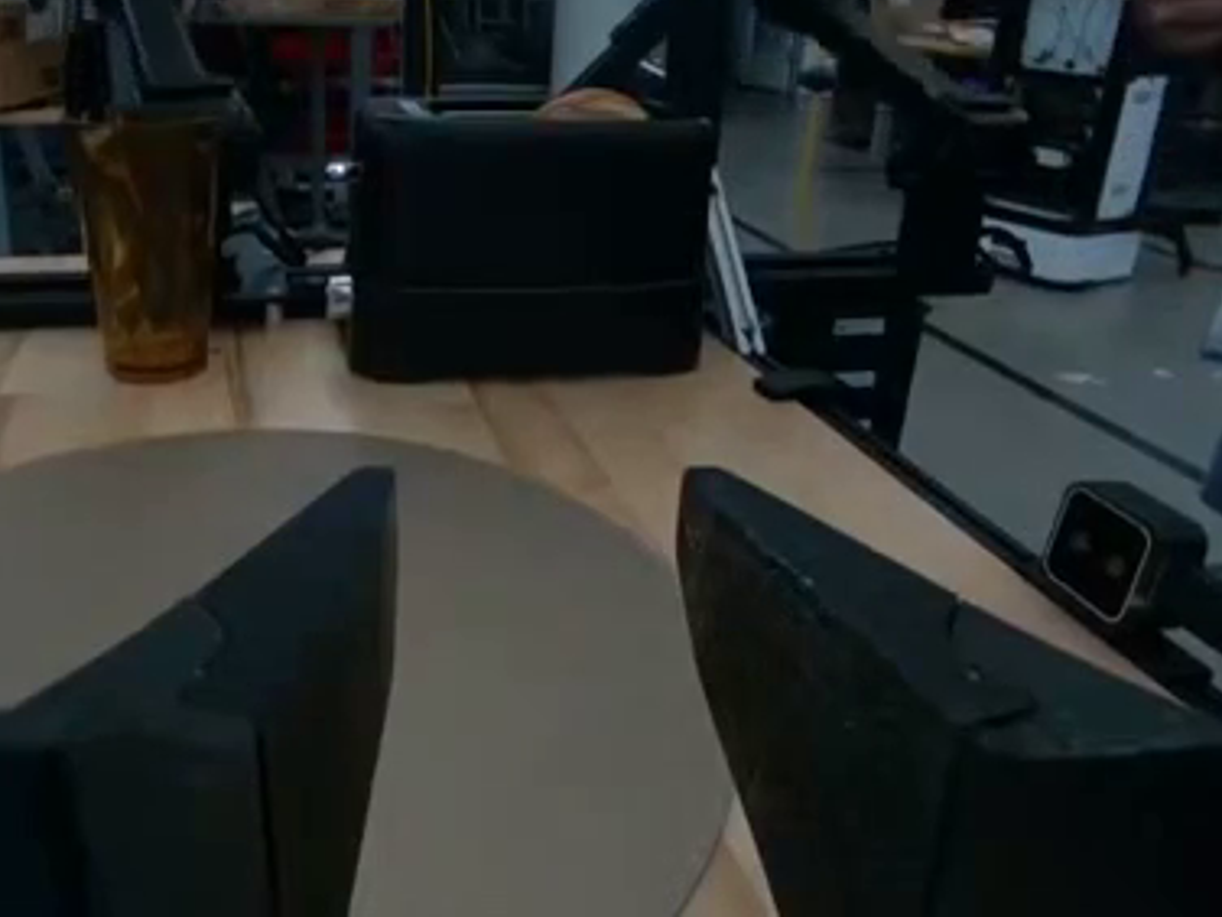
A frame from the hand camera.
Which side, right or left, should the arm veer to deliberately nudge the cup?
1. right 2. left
2. left

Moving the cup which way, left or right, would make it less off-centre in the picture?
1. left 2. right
2. right

